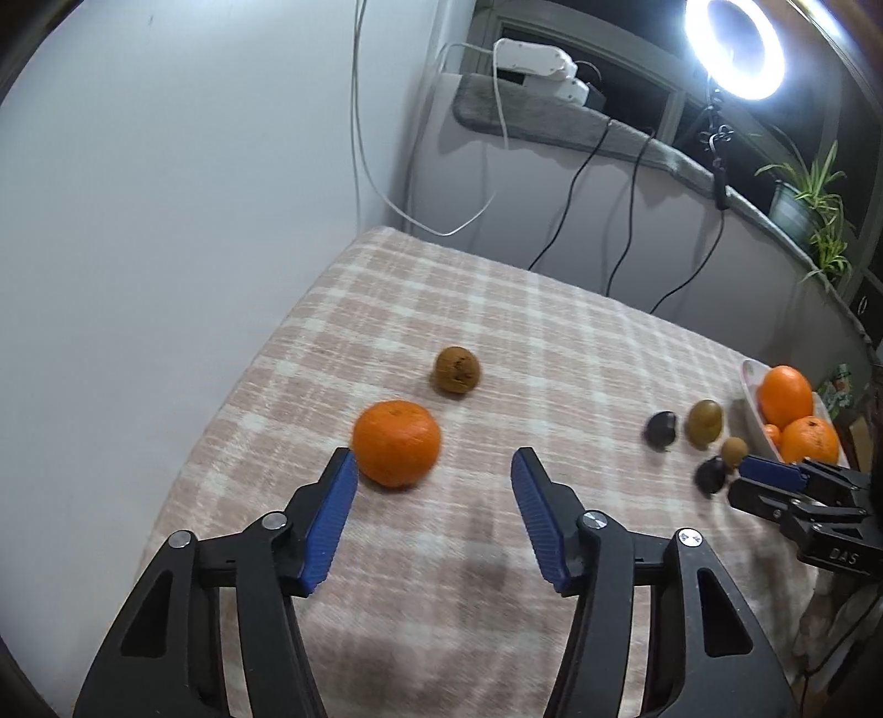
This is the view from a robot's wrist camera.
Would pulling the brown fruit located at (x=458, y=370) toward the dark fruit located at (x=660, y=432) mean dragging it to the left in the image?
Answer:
no
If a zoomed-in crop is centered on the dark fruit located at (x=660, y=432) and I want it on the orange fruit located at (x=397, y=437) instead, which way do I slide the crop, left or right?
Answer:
left
